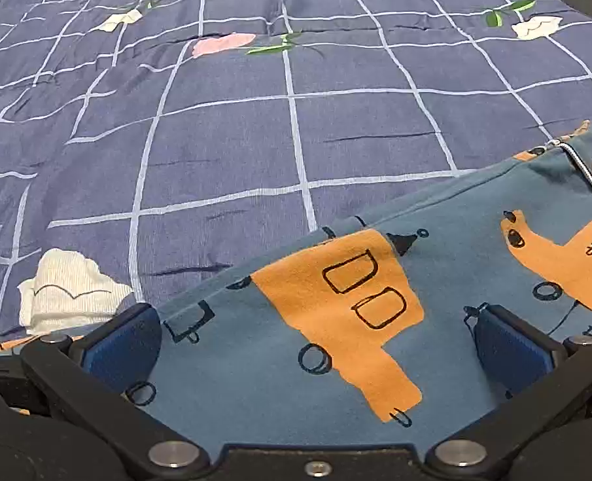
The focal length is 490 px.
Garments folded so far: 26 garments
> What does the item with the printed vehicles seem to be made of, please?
It seems to be made of soft fabric.
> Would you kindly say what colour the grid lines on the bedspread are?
The grid lines are white.
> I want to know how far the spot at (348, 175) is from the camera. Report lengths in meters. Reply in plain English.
The spot at (348, 175) is at a depth of 0.204 meters.
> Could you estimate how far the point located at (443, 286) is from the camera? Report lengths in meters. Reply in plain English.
Seen from the camera, the point located at (443, 286) lies at a depth of 0.156 meters.
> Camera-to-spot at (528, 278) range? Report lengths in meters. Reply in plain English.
The range from the camera to the spot at (528, 278) is 0.160 meters.
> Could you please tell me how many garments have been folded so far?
26 garments
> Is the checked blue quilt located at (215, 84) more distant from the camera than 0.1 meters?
Yes
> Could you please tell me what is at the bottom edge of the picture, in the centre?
Part of the gripper
